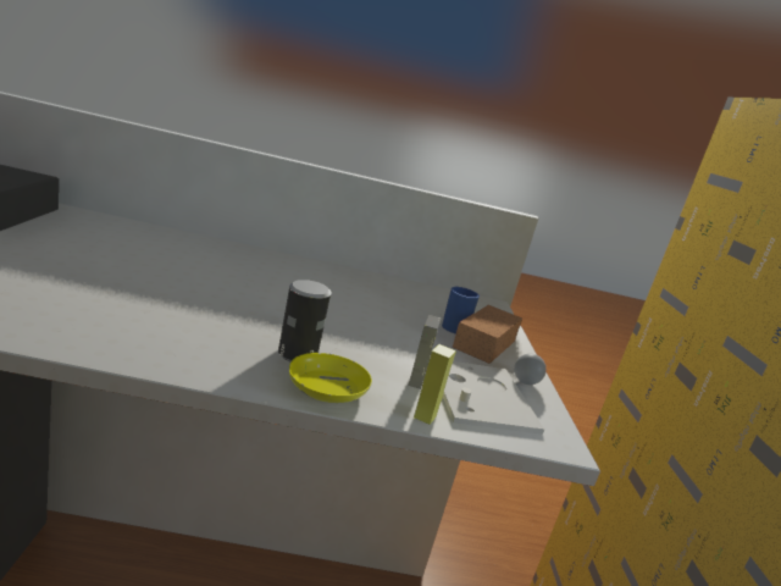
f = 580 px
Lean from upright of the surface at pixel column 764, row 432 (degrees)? 0°
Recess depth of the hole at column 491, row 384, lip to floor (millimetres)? 3mm
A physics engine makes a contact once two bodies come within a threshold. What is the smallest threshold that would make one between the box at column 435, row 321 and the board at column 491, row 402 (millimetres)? 18mm
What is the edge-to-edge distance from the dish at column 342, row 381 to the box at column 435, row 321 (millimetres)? 76mm
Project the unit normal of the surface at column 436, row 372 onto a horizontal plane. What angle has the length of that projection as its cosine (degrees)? 0°
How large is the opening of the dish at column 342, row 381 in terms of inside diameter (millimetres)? 122mm
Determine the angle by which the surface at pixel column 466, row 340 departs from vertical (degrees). 0°
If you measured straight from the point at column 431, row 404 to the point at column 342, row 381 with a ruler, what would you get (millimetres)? 150mm
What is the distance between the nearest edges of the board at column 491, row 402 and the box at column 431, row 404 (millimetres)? 24mm
